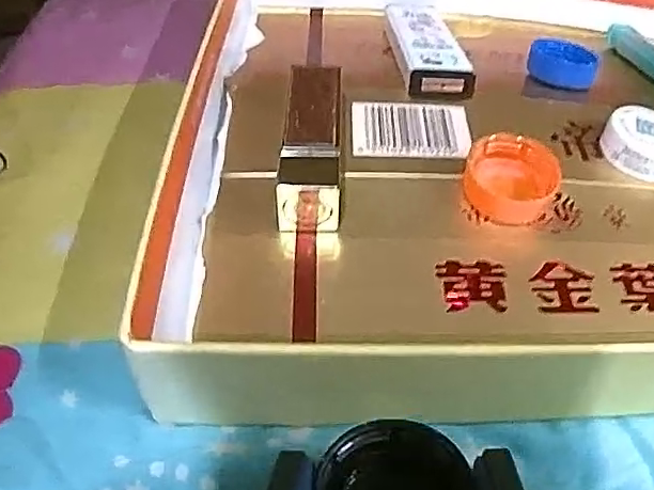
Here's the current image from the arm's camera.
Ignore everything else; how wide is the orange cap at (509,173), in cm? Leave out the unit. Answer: 3.0
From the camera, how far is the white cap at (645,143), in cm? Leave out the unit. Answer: 21.7
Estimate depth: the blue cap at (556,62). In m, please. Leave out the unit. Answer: 0.251
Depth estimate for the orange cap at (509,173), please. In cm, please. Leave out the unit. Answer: 20.7
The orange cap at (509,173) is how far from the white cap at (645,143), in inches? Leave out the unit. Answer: 2.2
